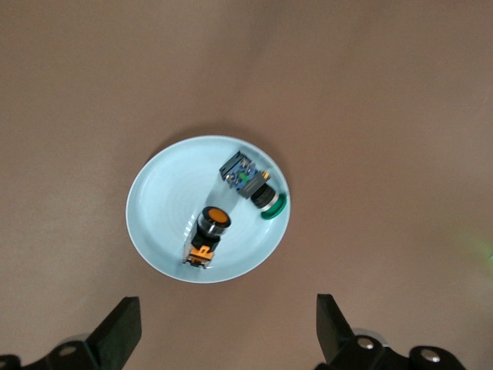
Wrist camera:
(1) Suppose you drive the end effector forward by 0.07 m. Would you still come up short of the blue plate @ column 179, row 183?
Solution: yep
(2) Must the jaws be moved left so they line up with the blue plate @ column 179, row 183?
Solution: yep
